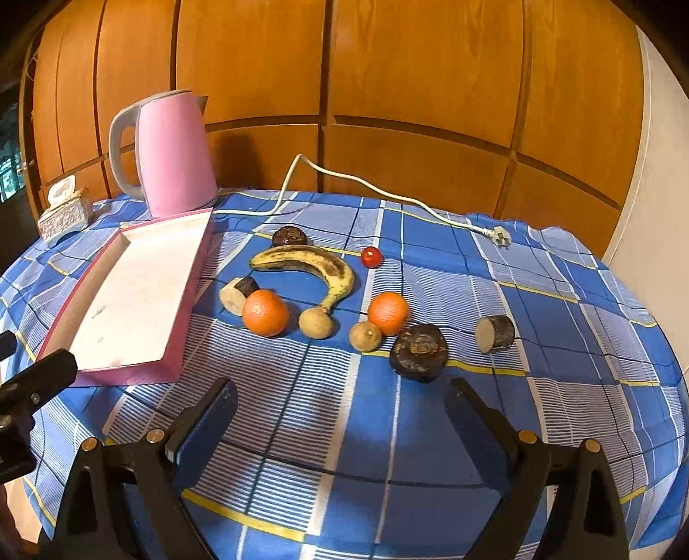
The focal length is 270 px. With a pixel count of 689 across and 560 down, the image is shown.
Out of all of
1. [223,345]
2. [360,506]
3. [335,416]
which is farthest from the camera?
[223,345]

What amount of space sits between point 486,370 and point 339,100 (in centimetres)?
50.1

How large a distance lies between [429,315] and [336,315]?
95 millimetres

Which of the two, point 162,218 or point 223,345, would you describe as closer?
point 223,345

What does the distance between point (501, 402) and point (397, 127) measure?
482mm

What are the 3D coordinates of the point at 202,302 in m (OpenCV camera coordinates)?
(-0.145, 0.020, 0.246)

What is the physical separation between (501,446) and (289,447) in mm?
133

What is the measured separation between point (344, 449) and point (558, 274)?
1.481 ft

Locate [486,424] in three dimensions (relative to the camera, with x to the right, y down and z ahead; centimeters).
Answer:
(4.6, 4.6, 6.9)

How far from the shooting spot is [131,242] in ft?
1.144

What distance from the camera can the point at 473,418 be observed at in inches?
3.00

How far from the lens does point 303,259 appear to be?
0.962 ft

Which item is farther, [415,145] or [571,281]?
[415,145]

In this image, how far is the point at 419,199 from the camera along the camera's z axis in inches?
20.68

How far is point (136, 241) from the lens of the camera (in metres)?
0.349

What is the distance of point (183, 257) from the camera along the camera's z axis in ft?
1.020

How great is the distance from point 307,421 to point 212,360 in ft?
0.307

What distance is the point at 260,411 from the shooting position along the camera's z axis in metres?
0.165

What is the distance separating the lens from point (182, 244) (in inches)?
13.39

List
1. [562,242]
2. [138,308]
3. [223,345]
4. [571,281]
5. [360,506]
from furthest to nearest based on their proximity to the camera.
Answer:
1. [562,242]
2. [571,281]
3. [138,308]
4. [223,345]
5. [360,506]

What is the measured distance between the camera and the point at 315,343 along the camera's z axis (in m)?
0.224

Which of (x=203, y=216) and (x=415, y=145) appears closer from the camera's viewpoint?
(x=203, y=216)

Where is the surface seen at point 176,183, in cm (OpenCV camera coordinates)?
(-28.4, -17.1, 37.3)
